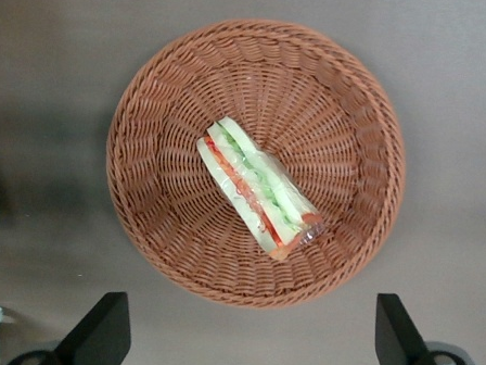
To get my fingers lined up with the round brown wicker basket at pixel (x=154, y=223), which way and how far do I move sideways? In inches, please. Answer in JSON. Positive means right.
Answer:
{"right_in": -5.1}
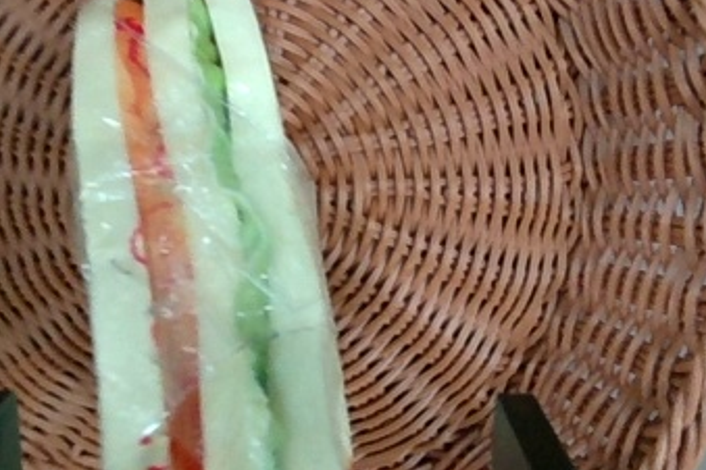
To get my fingers lined up with the basket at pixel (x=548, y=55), which way and how far do I move sideways? In inches, please. Answer in JSON. Positive means right.
Answer:
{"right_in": 3.2}
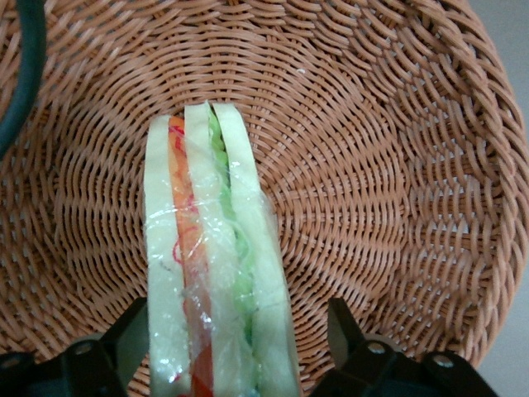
To get my fingers lined up with the sandwich at pixel (x=211, y=264), which way and how far do I move sideways? In inches, please. Answer in JSON. Positive means right.
Answer:
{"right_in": -0.3}
